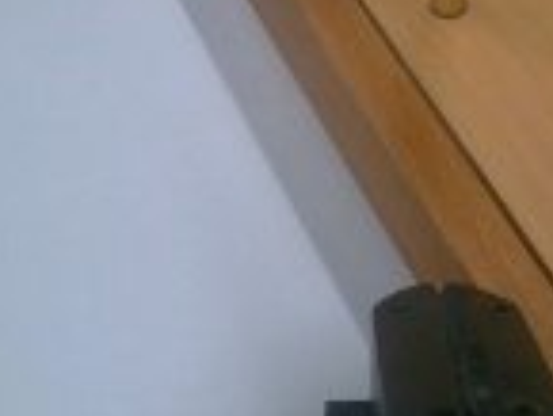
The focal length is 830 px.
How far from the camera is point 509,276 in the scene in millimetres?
95

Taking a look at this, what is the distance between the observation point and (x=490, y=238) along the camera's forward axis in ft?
0.338

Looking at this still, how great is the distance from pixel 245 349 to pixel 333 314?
0.014m

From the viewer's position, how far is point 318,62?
0.132 metres

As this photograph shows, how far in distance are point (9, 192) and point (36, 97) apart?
2.0cm

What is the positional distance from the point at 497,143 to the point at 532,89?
1.1cm

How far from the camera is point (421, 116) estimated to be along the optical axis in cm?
11.7

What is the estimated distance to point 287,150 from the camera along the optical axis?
14.1cm

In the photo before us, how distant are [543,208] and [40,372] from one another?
0.244 ft

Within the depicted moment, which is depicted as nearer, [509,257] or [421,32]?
[509,257]

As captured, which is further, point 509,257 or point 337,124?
point 337,124

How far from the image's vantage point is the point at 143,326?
125 mm

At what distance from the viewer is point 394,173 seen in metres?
0.116

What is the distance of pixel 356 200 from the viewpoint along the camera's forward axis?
13.5 cm

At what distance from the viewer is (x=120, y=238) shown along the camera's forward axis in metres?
0.133

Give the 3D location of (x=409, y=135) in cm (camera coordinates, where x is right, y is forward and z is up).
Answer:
(1.9, 11.6, 1.0)

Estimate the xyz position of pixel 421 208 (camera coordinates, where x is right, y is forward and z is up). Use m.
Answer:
(0.020, 0.110, 0.000)

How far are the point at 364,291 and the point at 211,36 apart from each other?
0.193 feet

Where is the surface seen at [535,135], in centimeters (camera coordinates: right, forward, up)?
(3.6, 11.4, 1.0)

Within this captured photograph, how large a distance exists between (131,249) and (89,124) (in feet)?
0.088
